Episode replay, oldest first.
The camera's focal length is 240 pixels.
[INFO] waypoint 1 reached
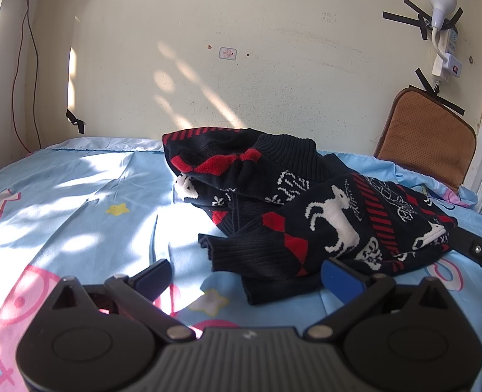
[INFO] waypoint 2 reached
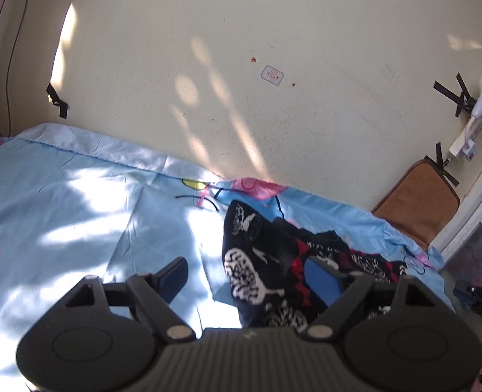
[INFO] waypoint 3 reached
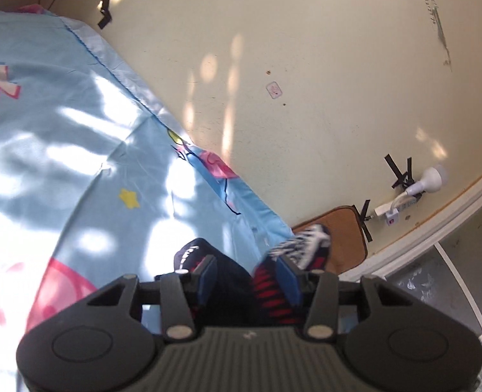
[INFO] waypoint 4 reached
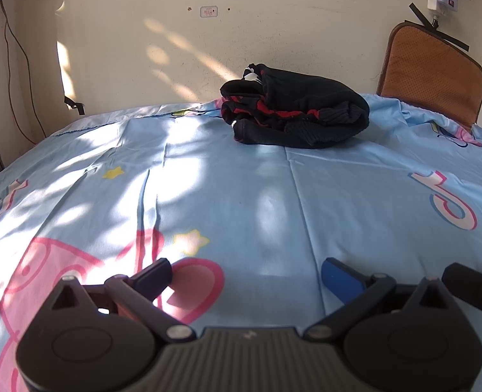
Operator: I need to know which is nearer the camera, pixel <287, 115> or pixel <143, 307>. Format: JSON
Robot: {"value": "pixel <143, 307>"}
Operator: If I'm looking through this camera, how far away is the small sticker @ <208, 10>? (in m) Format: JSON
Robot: {"value_m": 0.352}
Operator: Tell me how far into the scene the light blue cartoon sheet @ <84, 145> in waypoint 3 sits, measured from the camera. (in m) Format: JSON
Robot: {"value_m": 0.203}
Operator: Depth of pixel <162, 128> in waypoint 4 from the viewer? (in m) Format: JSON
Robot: {"value_m": 0.342}
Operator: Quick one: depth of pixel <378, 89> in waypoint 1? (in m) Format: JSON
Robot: {"value_m": 0.416}
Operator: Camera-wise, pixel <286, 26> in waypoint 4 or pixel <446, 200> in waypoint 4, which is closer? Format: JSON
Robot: {"value": "pixel <446, 200> in waypoint 4"}
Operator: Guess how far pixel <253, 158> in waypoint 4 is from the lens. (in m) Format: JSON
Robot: {"value_m": 0.262}
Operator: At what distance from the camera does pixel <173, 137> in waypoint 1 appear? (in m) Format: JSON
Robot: {"value_m": 0.227}
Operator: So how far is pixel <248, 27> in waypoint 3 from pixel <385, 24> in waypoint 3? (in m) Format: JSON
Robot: {"value_m": 0.310}
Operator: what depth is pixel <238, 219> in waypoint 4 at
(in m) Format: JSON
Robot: {"value_m": 0.183}
